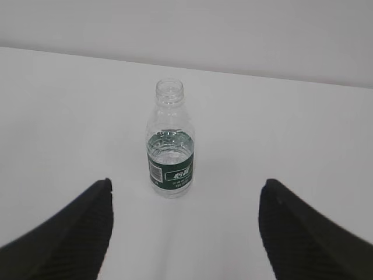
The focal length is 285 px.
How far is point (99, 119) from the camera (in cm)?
50.5
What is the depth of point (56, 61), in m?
0.63
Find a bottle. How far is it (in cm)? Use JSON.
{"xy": [170, 143], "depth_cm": 32.8}
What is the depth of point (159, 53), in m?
0.64
